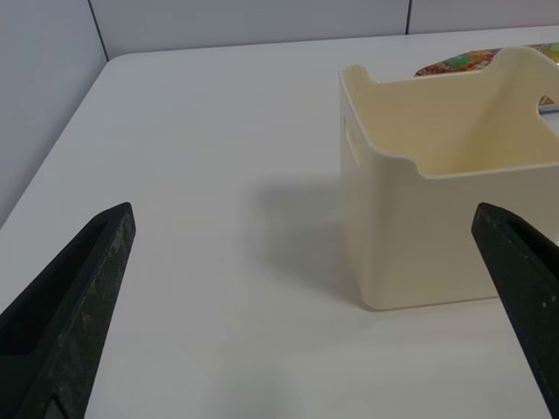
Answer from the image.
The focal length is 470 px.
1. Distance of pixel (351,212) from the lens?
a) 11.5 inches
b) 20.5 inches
a
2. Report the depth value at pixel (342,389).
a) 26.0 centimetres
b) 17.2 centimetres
a
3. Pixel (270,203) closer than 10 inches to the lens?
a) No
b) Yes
a
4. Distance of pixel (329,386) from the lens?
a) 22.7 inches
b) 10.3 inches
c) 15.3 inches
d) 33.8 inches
b
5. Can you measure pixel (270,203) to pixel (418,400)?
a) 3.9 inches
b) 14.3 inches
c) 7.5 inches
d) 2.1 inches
c
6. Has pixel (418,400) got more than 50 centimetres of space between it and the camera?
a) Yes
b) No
b
